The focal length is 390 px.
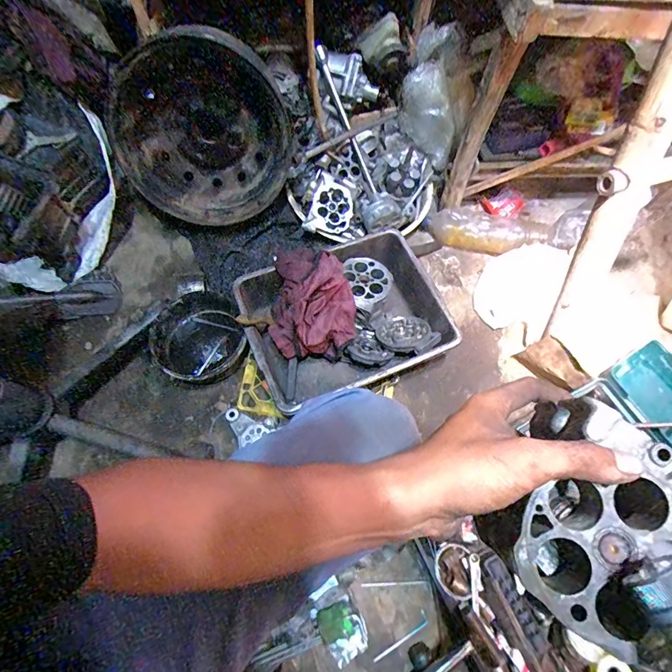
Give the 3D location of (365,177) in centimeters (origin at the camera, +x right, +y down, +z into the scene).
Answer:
(7.4, -40.3, 98.0)

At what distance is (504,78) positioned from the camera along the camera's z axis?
69.8 cm

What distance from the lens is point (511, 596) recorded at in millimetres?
644

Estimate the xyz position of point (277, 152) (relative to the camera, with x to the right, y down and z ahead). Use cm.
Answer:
(-14.7, -46.0, 96.7)

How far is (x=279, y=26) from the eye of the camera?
80.4 centimetres

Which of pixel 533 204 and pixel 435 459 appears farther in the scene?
pixel 533 204

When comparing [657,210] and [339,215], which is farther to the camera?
[657,210]

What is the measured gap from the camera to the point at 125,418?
748mm

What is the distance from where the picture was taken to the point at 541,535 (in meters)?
0.218

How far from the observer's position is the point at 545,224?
40.52 inches

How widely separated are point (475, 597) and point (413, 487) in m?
0.599

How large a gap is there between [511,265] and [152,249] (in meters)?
0.861

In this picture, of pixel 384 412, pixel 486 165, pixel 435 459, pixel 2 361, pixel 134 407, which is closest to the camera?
pixel 435 459

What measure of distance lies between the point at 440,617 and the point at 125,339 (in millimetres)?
764

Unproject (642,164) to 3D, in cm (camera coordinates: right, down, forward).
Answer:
(44.0, -24.6, 55.3)

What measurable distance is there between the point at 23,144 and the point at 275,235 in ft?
1.665

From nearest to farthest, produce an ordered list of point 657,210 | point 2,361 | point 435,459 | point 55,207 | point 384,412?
point 435,459 → point 384,412 → point 2,361 → point 55,207 → point 657,210

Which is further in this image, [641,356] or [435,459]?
[641,356]

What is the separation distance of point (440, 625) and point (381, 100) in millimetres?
1140

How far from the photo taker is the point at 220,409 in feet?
2.581

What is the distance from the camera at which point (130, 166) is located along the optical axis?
0.879 metres

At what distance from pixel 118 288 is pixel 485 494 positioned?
87.2cm

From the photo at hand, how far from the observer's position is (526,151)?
0.917m
